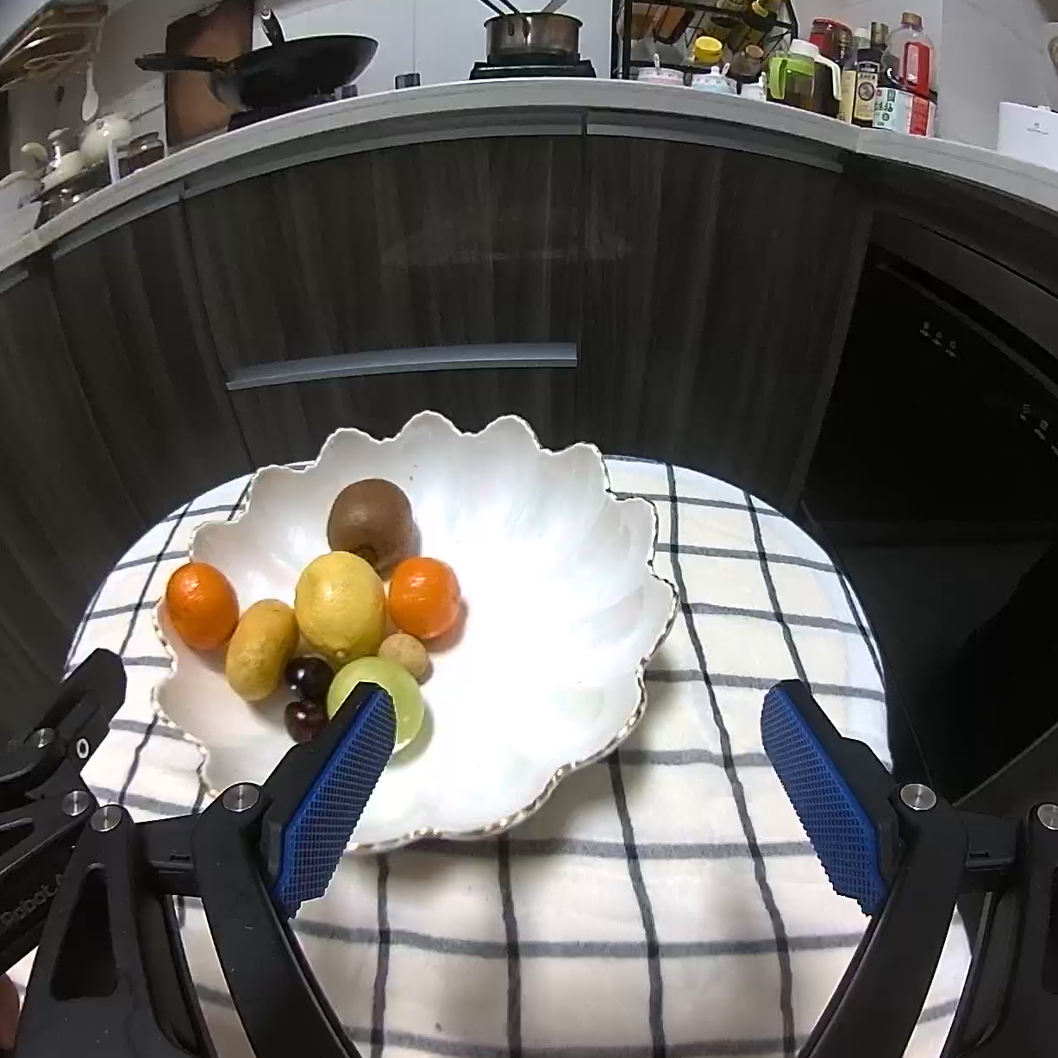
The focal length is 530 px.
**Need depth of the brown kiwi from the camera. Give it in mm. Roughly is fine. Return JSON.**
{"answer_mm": 307}

